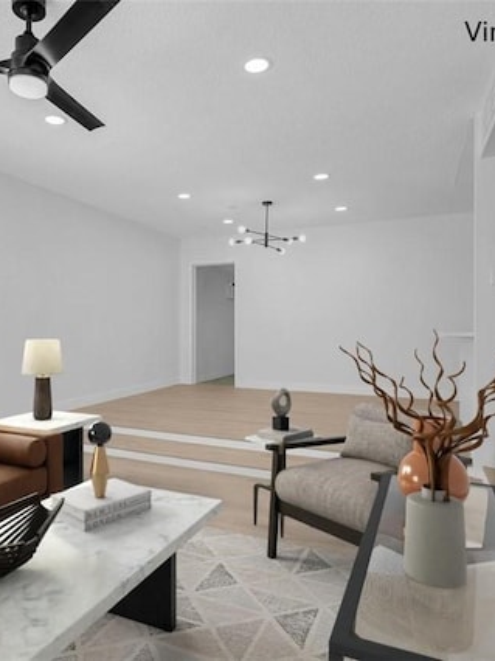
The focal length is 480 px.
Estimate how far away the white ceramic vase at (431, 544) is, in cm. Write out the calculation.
Endpoints: (434, 491), (434, 587)
Real size ≈ 21.4 cm
Size in pixels = 587 − 491 = 96 px
Distance = focal length × real size ÷ size in pixels = 480 × 21.4 ÷ 96 = 107.0 cm
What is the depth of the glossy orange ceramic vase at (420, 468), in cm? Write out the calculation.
Endpoints: (397, 475), (468, 475)
Real size ≈ 16.8 cm
Size in pixels = 468 − 397 = 71 px
Distance = focal length × real size ÷ size in pixels = 480 × 16.8 ÷ 71 = 113.6 cm
